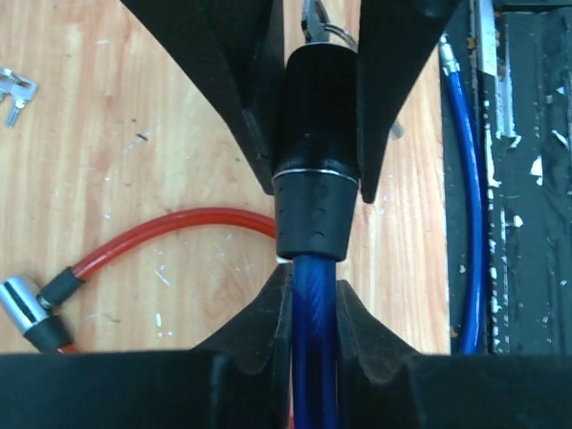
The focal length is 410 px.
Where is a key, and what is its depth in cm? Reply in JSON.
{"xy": [24, 88], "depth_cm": 32.4}
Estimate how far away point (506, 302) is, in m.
0.296
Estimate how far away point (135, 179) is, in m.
0.315
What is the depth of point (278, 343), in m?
0.087
